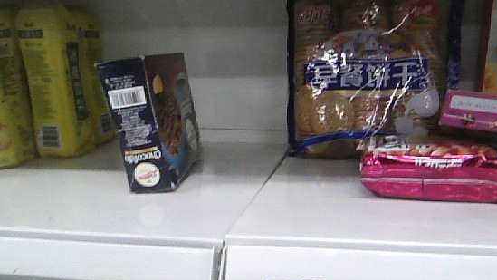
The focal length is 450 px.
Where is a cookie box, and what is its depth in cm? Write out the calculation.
Position in the image: (146, 88)
Edge pixels: (139, 57), (168, 190)
Size in pixels = √((168 − 139)² + (190 − 57)²) = 136 px
Actual size ≈ 12.0 cm
Distance from the camera = focal length × actual size ÷ size in pixels = 450 × 12.0 ÷ 136 = 39.7 cm
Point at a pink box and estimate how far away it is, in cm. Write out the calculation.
Position in the image: (469, 111)
Edge pixels: (491, 131), (495, 95)
Size in pixels = √((495 − 491)² + (131 − 95)²) = 36 px
Actual size ≈ 3.3 cm
Distance from the camera = focal length × actual size ÷ size in pixels = 450 × 3.3 ÷ 36 = 41.2 cm
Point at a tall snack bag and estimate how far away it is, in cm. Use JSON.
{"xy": [49, 40], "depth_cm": 52.2}
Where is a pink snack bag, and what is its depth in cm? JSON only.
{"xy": [437, 168], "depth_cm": 35.8}
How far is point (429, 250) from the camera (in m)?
0.291
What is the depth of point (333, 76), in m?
0.512
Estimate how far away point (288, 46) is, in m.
0.554
